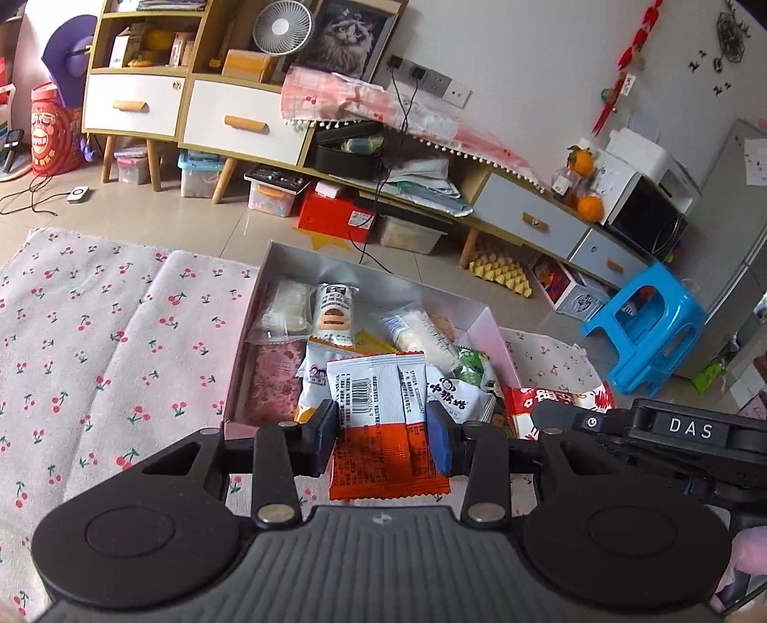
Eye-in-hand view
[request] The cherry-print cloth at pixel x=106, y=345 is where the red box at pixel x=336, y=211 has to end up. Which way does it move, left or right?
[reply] left
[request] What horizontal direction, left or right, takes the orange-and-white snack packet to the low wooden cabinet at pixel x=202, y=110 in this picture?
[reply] left
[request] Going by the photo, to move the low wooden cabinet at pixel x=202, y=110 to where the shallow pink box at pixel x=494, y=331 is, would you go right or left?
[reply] right
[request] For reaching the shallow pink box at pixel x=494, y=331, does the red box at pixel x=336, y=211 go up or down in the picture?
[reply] down
